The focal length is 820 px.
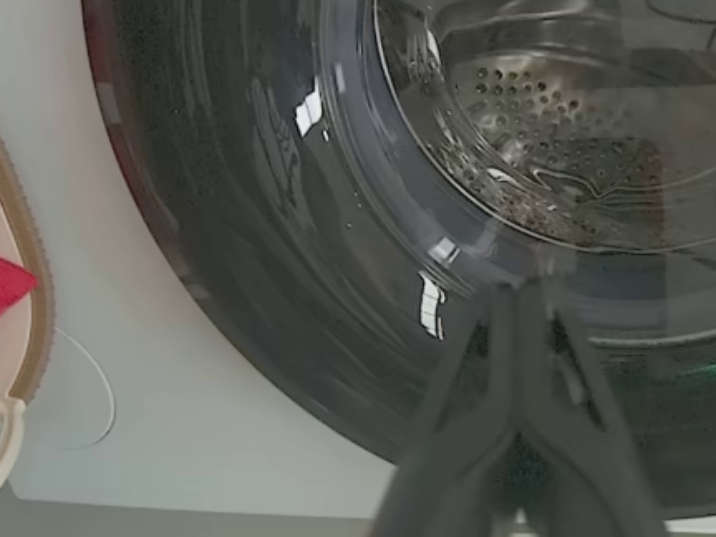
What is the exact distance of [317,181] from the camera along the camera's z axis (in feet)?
1.345

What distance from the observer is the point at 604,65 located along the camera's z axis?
0.364m

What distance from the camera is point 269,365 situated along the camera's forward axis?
0.448m

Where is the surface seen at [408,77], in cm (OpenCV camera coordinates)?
(2.4, -9.5, 40.0)

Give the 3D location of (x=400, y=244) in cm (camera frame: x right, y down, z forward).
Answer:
(2.2, -1.3, 43.4)

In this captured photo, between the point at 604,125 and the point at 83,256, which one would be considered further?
the point at 83,256

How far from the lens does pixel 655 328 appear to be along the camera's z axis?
0.406 meters

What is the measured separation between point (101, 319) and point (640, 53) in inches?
13.49

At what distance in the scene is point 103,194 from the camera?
46.7cm

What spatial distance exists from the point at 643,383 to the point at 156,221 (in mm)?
253

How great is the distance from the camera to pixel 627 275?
16.13 inches

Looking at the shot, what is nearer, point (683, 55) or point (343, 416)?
point (683, 55)

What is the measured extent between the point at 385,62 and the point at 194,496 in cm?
32.7

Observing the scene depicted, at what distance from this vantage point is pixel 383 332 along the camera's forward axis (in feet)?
1.411

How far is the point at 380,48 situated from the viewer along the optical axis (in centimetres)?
39.6

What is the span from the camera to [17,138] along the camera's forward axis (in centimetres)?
46.3

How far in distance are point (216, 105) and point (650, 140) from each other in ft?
0.669

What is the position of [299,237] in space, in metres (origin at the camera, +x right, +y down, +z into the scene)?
(-0.028, -0.016, 0.414)

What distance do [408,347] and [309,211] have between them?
0.087 metres

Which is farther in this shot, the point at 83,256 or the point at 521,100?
the point at 83,256

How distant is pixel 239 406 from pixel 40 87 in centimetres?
21.2
